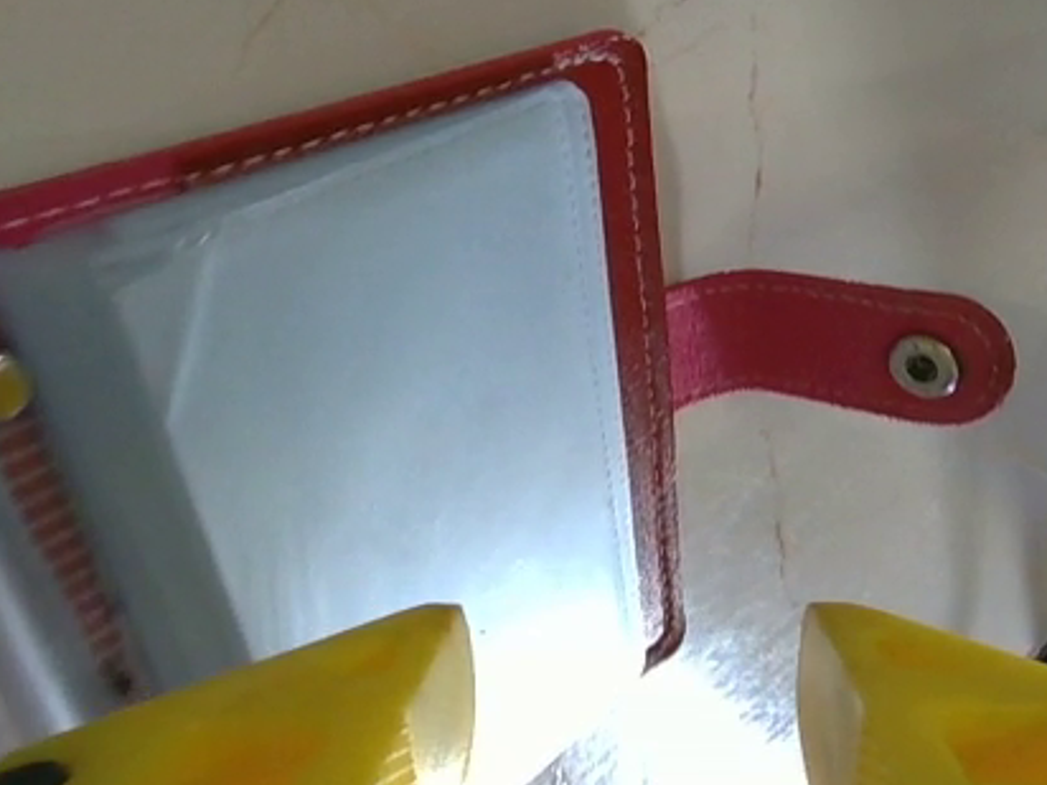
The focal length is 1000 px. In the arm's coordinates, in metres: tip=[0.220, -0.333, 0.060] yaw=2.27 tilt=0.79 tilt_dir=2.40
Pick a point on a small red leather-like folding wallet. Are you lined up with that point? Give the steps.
Small red leather-like folding wallet: at (191, 410)
Going straight down, the gripper lands at: (434, 518)
Error right in the picture: about -0.024 m
Error up in the picture: about 0.023 m
Picture right, in the arm's axes = (cos(yaw), sin(yaw)) = (cos(2.27), sin(2.27)) = (-0.644, 0.765)
Picture up, in the arm's axes = (-sin(yaw), cos(yaw)) = (-0.765, -0.644)
Move = error right * picture right + error up * picture up = -0.024 * (-0.644, 0.765) + 0.023 * (-0.765, -0.644) = (-0.002, -0.033) m
New position = tip + move = (0.220, -0.333) + (-0.002, -0.033) = (0.218, -0.366) m
Distance to move = sqrt((-0.002)^2 + (-0.033)^2) = 0.033 m
Lined up (within 0.02 m)? 0.033 >= 0.02, so no
